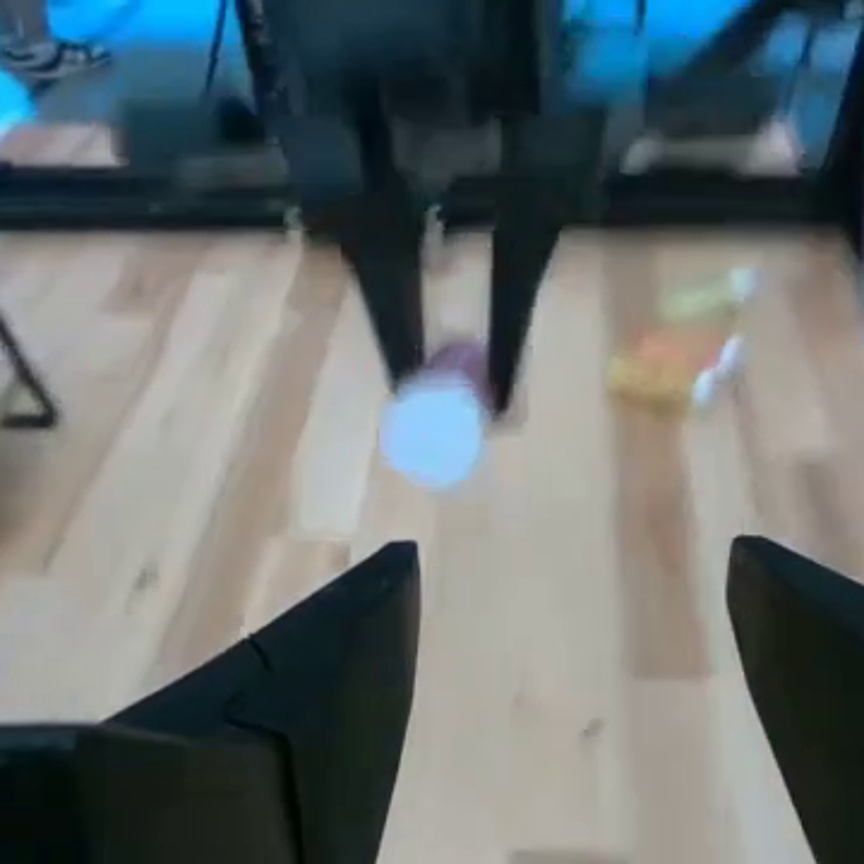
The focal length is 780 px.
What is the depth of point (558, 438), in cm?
45.4
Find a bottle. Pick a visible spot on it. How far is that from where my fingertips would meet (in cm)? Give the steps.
Where the fingertips would meet: at (574, 575), depth ≈ 11.0 cm
Bottle: at (435, 433), depth ≈ 20.2 cm
Ahead = object depth - fingertip depth = 20.2 - 11.0 = 9.2 cm
Right of the fingertips ≈ -2.7 cm
Down from the fingertips ≈ -2.1 cm
Straight-line distance = √(ahead² + right² + down²) = √(9.2² + (-2.7)² + (-2.1)²) = 9.8 cm
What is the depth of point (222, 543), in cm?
40.6
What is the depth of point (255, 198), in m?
0.623
